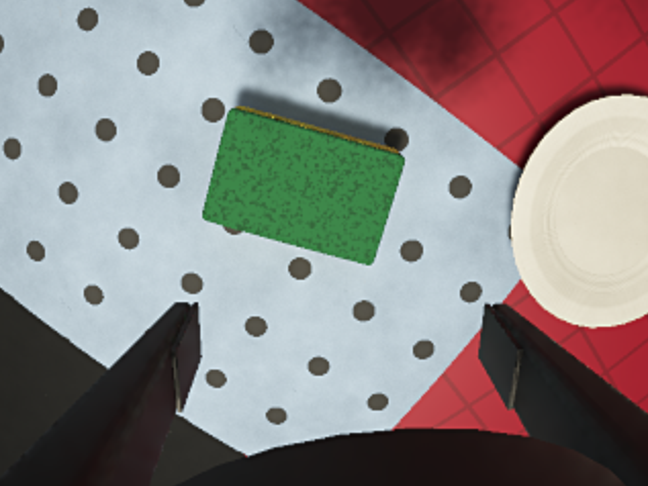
Operator: What distance is the point at 407,43 from the camera at? Answer in a sentence.
Robot: The point at 407,43 has a depth from the camera of 32.1 centimetres.
Operator: what's the gap in depth from the sponge at 303,184 to the point at 43,331
Answer in a sentence.
Robot: The range offset of the point at 43,331 beyond the sponge at 303,184 is 72.3 centimetres.
Operator: camera to the plate at 612,211 distance pls
Answer in a sentence.
Robot: The distance from the camera to the plate at 612,211 comes out to 34.5 centimetres.
Operator: Looking at this photo, what's the depth of the point at 64,197? Answer in a sentence.
Robot: Seen from the camera, the point at 64,197 lies at a depth of 34.5 centimetres.
